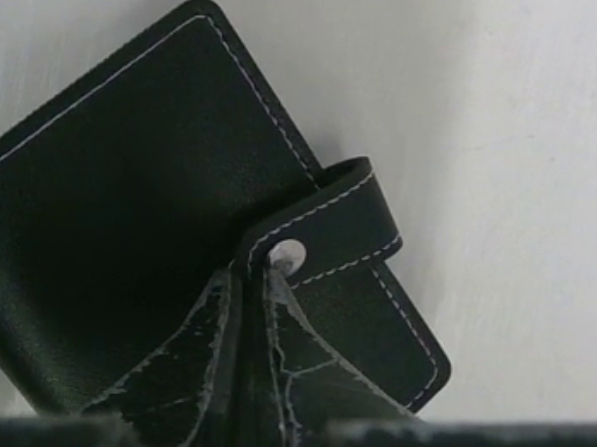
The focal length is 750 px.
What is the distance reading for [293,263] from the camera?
152 millimetres

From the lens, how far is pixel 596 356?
0.210 m

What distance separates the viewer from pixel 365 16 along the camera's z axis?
0.167 meters

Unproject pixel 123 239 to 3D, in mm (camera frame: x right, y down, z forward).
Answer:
(-35, 3, 147)

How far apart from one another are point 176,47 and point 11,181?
4.1 centimetres

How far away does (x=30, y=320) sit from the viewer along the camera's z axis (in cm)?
14.4

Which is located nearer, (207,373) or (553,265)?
(207,373)

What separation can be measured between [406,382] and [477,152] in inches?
2.29

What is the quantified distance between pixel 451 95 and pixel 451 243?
0.119 feet

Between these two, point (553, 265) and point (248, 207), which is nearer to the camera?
point (248, 207)

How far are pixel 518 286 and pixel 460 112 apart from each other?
49mm

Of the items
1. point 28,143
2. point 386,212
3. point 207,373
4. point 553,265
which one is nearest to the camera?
point 207,373

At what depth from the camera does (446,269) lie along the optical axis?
0.615ft

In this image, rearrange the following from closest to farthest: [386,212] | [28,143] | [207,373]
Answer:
[207,373], [28,143], [386,212]

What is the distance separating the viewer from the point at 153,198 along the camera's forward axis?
148 millimetres

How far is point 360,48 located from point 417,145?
27mm

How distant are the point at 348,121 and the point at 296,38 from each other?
2.2cm

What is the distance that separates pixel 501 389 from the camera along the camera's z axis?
0.201 metres

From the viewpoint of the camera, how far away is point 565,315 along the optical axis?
0.668 ft

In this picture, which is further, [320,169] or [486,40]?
[486,40]

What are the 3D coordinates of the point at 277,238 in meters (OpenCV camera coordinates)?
(-0.004, 0.003, 0.149)

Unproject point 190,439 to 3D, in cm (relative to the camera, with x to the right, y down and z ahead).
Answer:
(-1.0, 2.0, 6.8)

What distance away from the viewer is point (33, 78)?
0.145 m
